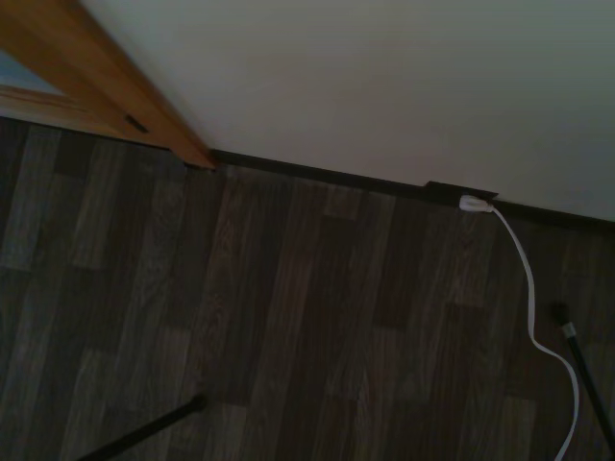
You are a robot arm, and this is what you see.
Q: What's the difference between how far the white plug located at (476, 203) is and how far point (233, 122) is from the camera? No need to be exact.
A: 21cm farther.
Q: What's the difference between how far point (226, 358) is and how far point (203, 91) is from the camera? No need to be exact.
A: 42cm farther.
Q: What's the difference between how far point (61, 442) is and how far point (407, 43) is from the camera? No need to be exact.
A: 67cm farther.
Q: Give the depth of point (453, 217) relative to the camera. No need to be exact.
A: The depth is 116cm.
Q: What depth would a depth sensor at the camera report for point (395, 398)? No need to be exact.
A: Approximately 115cm.
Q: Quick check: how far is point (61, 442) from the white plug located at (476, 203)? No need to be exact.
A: It comes to 94cm.
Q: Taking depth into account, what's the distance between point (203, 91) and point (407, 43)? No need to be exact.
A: That's roughly 33cm.
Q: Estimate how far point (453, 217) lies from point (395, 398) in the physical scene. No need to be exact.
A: They're about 38cm apart.
